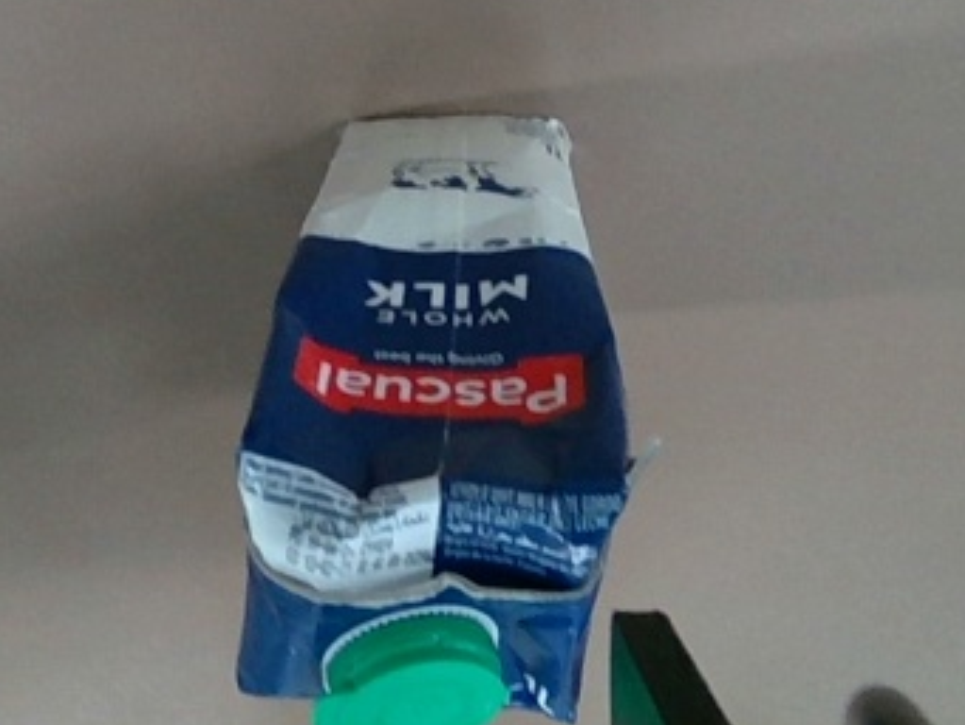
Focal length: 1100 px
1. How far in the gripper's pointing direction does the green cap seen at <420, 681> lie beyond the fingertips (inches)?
Approx. 0.9 in.
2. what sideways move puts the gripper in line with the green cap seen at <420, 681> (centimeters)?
Right 2.1 cm.
